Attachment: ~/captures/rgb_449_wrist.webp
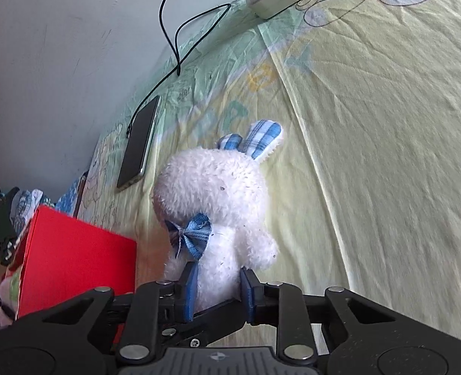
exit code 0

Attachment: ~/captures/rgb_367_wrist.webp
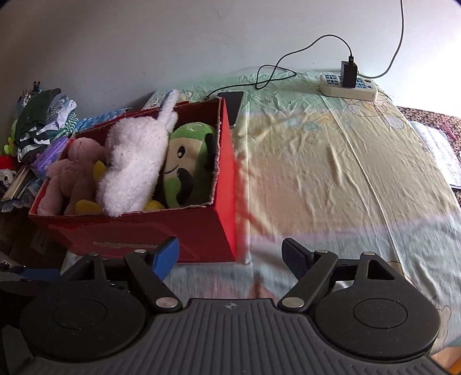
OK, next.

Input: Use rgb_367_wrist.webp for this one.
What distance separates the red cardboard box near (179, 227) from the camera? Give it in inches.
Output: approximately 7.7 in
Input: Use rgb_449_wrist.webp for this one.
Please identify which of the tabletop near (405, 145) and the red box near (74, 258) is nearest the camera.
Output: the tabletop
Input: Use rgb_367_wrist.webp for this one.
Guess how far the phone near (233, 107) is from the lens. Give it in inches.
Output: approximately 19.4 in
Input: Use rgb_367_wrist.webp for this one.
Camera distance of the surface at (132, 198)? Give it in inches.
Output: approximately 7.1 in
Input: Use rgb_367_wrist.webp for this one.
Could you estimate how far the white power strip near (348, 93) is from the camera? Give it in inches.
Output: approximately 18.4 in
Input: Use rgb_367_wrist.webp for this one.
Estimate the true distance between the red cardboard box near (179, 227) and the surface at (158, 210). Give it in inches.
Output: approximately 1.2 in
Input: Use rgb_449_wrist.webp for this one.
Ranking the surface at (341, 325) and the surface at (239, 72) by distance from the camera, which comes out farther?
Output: the surface at (239, 72)
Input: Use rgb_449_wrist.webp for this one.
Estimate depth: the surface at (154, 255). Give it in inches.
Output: approximately 11.3 in
